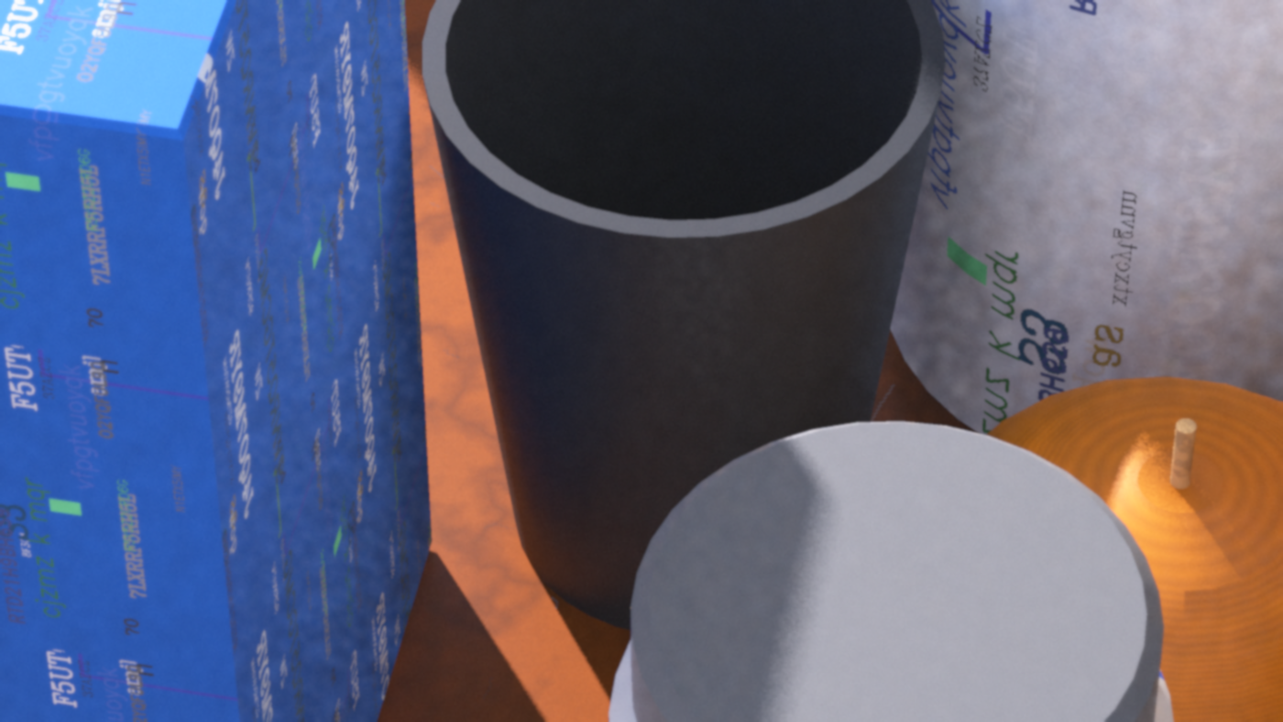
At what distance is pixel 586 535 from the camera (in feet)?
2.240

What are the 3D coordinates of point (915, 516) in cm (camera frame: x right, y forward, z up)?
(3.0, 55.1, -1.7)

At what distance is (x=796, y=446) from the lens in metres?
0.558

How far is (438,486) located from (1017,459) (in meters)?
0.174

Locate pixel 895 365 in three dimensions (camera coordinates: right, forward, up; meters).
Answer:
(0.037, 0.732, -0.001)

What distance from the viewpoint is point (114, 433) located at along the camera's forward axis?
563mm

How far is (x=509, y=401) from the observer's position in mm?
673

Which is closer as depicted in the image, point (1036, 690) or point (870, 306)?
point (1036, 690)

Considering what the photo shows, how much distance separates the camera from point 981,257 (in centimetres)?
69.0

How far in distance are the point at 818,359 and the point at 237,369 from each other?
4.35 inches

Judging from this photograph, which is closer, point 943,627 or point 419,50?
point 943,627

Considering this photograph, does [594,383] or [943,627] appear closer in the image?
[943,627]

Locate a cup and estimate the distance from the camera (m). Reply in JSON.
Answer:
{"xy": [667, 307], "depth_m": 0.636}

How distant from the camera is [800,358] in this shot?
2.138ft

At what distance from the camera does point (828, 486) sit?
554 millimetres

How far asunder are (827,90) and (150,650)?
0.464 feet

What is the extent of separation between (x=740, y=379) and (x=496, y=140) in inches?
2.06

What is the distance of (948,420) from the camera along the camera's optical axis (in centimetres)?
72.4
